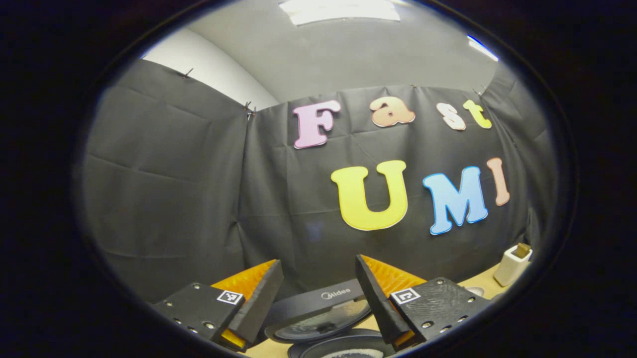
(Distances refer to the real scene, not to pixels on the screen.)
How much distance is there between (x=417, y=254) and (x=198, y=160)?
1166mm

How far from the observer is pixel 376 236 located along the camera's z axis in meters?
0.614

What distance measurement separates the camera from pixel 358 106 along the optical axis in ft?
2.785

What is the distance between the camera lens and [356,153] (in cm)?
75.3

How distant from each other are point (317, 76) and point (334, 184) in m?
2.430

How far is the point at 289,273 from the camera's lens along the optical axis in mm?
657

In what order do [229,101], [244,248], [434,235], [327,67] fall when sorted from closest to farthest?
1. [434,235]
2. [244,248]
3. [229,101]
4. [327,67]

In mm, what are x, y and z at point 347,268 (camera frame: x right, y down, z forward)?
(128, 450, 606)

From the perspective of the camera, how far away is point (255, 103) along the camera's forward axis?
204.0cm

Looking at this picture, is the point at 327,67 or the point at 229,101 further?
the point at 327,67

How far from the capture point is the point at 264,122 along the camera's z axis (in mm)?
1002

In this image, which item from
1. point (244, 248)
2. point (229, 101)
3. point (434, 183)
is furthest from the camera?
point (229, 101)

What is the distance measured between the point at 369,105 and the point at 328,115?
26.8cm

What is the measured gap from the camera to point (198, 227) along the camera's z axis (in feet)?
1.801

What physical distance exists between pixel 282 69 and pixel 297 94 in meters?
0.749

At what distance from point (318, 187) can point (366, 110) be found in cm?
58.9

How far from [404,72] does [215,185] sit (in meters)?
3.000

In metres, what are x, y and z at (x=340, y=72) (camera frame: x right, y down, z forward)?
(0.348, -1.997, 1.989)

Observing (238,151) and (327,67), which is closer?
(238,151)

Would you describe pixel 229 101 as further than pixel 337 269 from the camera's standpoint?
Yes

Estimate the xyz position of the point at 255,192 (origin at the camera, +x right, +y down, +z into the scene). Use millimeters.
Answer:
(-348, 74, 816)

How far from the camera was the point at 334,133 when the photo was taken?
826mm

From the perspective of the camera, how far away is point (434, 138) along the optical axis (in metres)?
0.655
